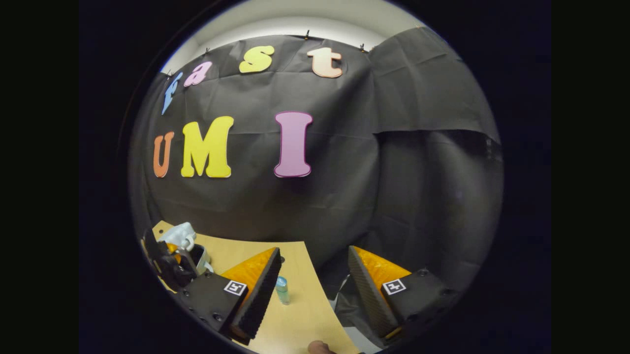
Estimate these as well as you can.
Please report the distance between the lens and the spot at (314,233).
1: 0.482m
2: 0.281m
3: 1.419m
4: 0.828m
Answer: 4: 0.828m
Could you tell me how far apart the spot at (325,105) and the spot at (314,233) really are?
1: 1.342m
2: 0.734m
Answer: 2: 0.734m
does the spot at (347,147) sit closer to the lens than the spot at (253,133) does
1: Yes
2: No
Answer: 2: No
